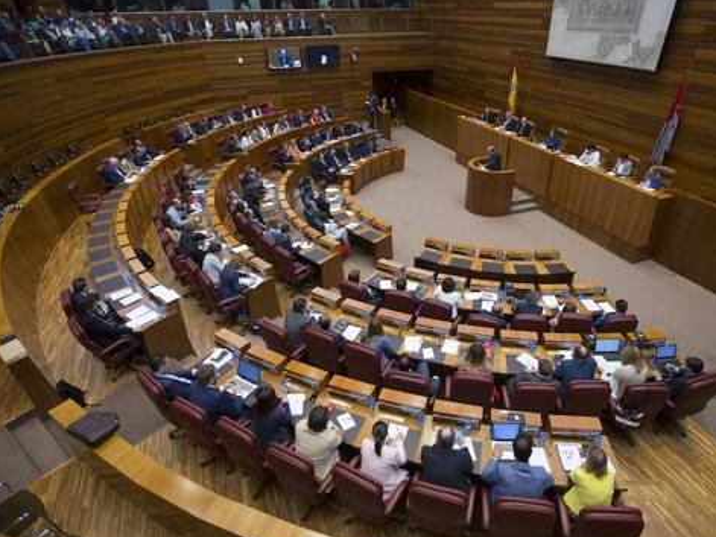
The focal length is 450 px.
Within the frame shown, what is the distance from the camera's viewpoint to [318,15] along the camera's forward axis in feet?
49.5

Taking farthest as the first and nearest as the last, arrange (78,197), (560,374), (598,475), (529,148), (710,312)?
(529,148)
(78,197)
(710,312)
(560,374)
(598,475)

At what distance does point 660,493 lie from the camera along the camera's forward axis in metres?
3.87

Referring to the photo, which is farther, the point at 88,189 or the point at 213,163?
the point at 213,163

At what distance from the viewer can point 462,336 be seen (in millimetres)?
4949

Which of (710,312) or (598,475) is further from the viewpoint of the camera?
(710,312)

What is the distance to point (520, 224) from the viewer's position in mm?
9401

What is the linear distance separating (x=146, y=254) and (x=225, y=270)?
6.18 ft

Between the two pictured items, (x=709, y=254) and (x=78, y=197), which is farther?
(x=78, y=197)

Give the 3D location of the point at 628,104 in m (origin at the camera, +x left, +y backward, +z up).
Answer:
(-5.68, -8.95, 3.44)

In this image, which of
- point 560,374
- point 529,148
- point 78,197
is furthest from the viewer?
point 529,148

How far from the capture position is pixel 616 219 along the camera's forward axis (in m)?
8.02

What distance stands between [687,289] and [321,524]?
6.89 m

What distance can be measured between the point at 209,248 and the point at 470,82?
455 inches

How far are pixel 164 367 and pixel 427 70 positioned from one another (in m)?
15.7

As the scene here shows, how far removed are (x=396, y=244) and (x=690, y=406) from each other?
5.41 meters

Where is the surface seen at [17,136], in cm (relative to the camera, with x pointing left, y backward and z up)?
(590, -842, 232)

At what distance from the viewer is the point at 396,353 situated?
4.69 metres

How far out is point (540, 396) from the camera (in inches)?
159

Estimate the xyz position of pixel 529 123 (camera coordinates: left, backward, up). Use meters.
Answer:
(-4.35, -11.00, 3.64)

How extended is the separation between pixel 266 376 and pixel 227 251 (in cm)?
278

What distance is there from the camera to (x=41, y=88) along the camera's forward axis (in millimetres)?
9088

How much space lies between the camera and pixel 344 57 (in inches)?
611
